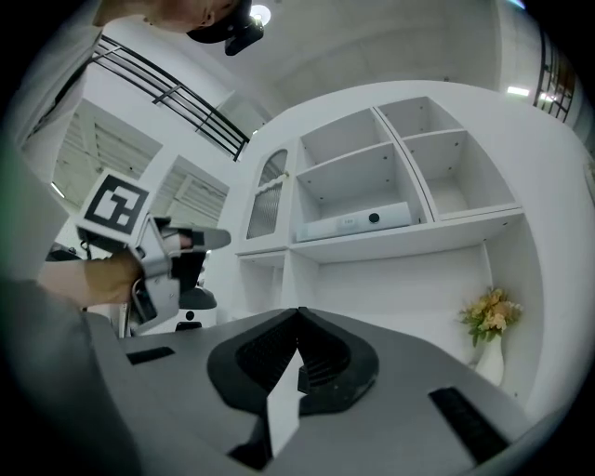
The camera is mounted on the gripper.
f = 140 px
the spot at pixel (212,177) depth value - 1528 mm
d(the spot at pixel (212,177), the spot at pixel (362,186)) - 1753 mm
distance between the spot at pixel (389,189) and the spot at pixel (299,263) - 506 mm
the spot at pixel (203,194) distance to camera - 2145 mm
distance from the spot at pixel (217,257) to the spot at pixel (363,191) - 1305 mm
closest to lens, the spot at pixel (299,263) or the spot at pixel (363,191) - The spot at pixel (299,263)
